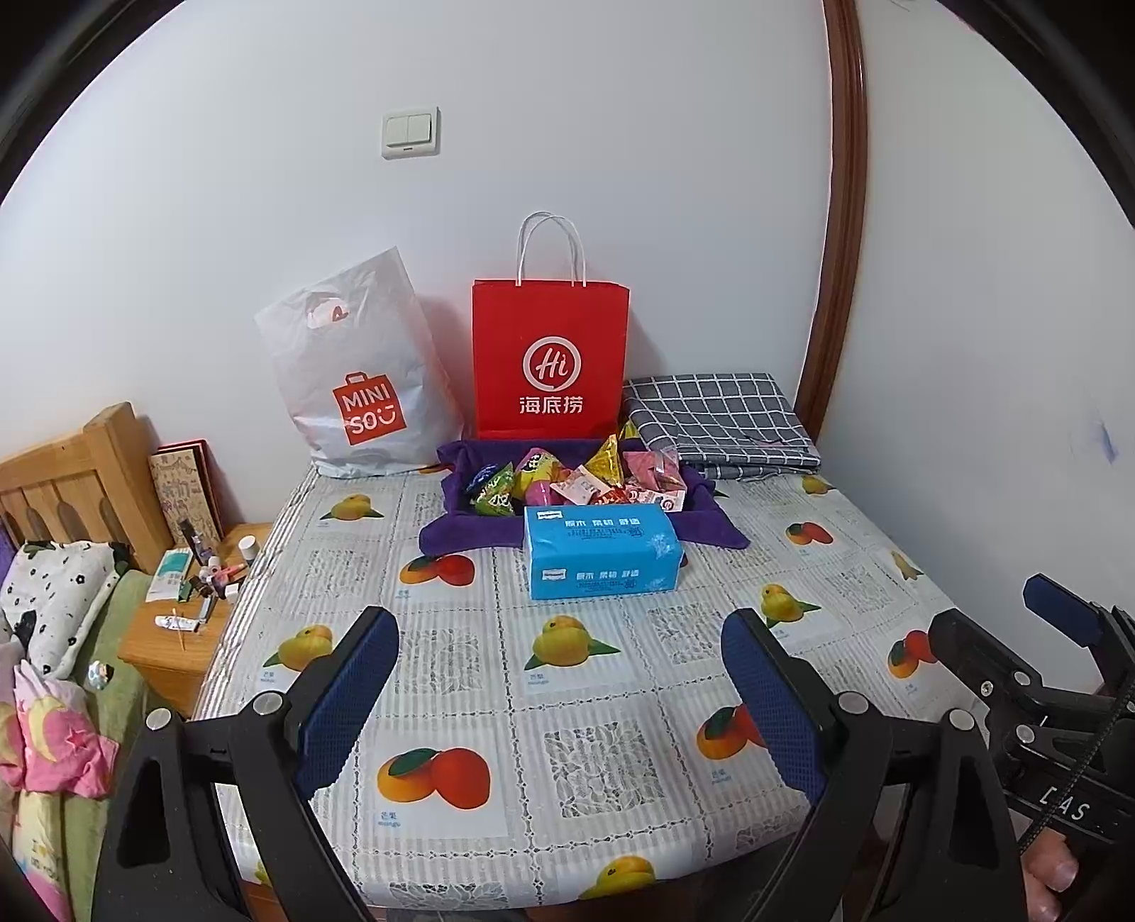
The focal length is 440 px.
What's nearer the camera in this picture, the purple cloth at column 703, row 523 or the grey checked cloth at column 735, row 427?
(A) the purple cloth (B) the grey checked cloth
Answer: A
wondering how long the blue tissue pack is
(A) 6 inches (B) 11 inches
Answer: A
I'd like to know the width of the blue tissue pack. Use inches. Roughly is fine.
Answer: 4 inches
